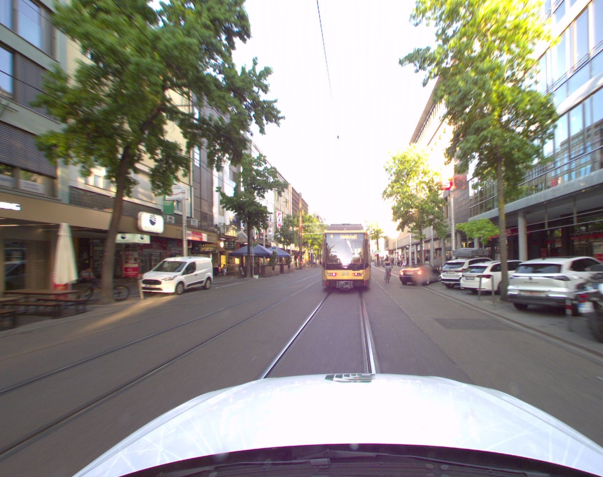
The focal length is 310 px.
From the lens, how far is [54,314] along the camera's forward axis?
995cm

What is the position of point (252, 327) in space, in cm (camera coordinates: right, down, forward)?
(-110, 206, 729)

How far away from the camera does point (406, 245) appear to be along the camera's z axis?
2107 inches

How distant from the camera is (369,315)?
26.5 ft

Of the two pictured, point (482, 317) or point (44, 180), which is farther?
point (44, 180)

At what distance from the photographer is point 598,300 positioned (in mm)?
5124

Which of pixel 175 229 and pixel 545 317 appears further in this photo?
pixel 175 229

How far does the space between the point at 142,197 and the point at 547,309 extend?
23147mm

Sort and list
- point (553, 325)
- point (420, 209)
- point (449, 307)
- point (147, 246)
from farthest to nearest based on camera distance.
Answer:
1. point (420, 209)
2. point (147, 246)
3. point (449, 307)
4. point (553, 325)

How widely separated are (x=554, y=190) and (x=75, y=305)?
20097mm

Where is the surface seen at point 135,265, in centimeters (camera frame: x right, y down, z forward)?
(-1017, 174, 2090)

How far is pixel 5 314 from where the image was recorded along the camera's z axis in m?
10.2

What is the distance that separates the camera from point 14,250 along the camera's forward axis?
16282 mm

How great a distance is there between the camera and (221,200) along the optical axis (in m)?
27.7

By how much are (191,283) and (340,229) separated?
8.22 metres

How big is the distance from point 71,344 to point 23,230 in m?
11.0

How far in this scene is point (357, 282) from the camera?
14332 mm

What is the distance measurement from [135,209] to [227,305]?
517 inches

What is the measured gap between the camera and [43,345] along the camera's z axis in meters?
6.56

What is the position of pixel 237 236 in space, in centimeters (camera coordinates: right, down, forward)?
(-581, -11, 3029)

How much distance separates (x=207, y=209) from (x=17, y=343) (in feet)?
78.7

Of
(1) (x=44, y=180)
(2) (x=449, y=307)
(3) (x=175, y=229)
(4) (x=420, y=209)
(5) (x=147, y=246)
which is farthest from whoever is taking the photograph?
(4) (x=420, y=209)

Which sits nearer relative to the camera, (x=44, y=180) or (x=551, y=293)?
(x=551, y=293)
